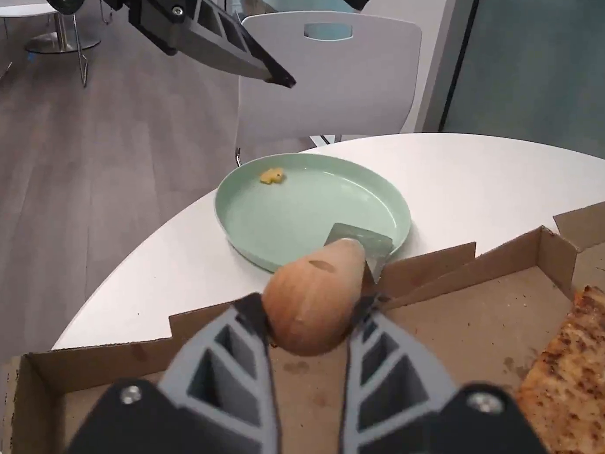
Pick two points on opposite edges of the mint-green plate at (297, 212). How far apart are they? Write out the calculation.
Physical size ≈ 18.4 cm
Edges: (217, 217), (407, 205)
Apparent size = √((407 − 217)² + (217 − 205)²) = 190 px
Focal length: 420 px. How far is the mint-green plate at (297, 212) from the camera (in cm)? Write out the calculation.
Depth = focal length × physical size / apparent size = 420 × 18.4 / 190 = 40.7 cm
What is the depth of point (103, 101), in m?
2.37
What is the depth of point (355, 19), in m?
0.98
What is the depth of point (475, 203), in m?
0.47
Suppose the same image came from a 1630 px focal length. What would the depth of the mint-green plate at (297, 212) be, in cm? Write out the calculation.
Depth = focal length × physical size / apparent size = 1630 × 18.4 / 190 = 157.9 cm
